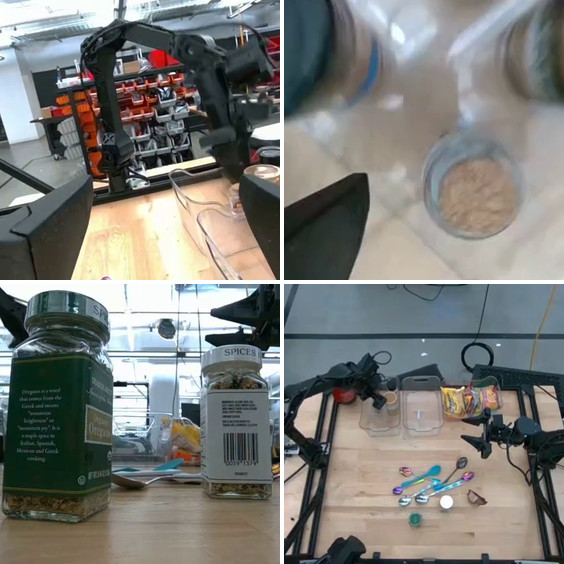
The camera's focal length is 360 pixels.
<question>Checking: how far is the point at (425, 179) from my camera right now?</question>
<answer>~19.1 centimetres</answer>
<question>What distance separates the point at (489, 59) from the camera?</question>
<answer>~18.2 centimetres</answer>
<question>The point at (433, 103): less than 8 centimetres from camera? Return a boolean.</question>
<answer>false</answer>
